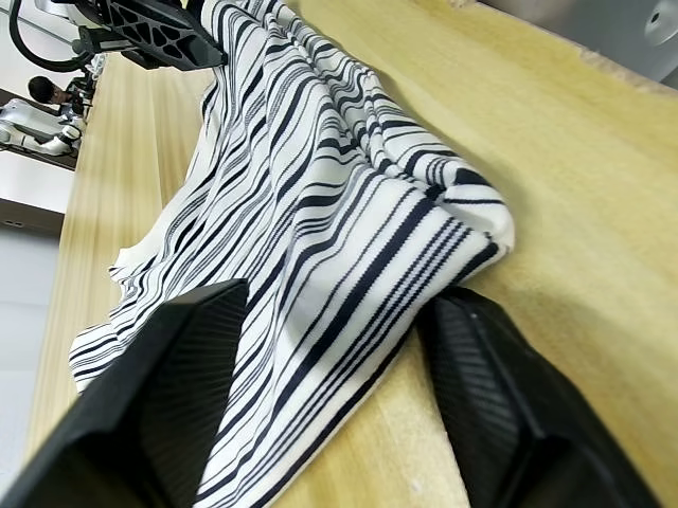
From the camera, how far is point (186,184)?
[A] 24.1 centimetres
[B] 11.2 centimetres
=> A
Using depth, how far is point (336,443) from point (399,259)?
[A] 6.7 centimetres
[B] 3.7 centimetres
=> A
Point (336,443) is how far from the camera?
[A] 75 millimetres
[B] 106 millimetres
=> B
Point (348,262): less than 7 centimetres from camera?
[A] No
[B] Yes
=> A
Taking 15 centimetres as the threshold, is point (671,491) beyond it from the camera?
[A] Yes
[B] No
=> B
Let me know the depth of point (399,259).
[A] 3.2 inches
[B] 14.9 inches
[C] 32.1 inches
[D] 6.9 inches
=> A
